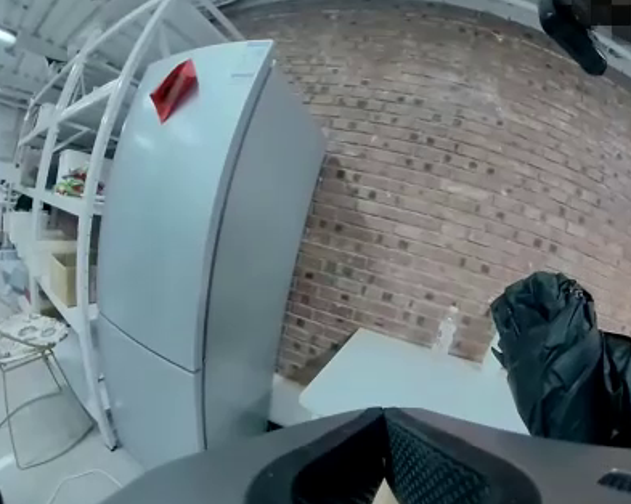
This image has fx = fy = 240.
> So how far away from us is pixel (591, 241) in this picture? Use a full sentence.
Pixel (591, 241) has a depth from the camera of 63.8cm.
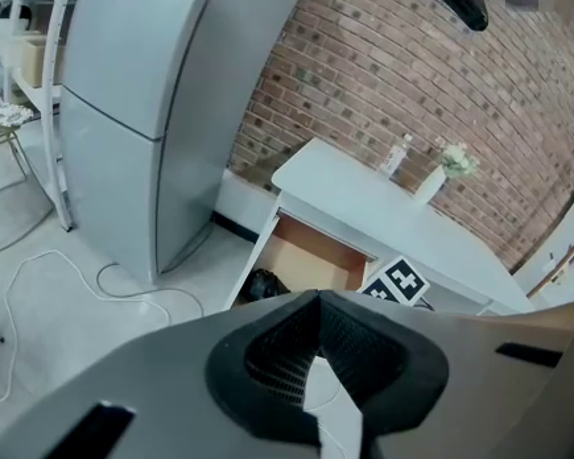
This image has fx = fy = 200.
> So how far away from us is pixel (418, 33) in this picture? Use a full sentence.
Pixel (418, 33) has a depth from the camera of 46.8cm.
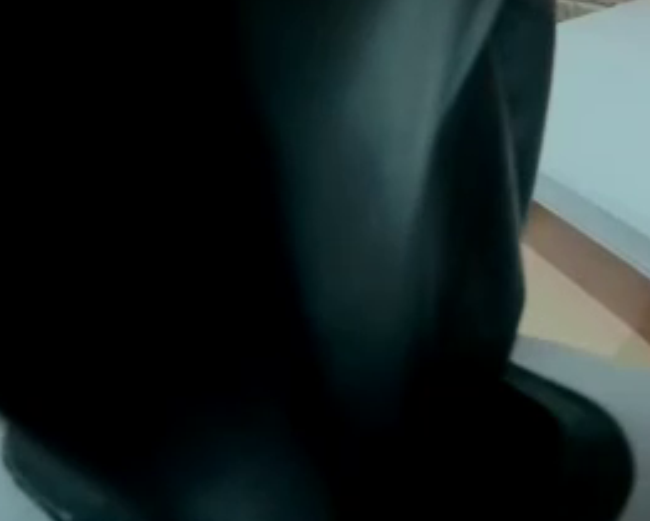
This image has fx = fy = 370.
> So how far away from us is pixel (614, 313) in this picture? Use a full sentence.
Pixel (614, 313) has a depth from the camera of 37.9cm.
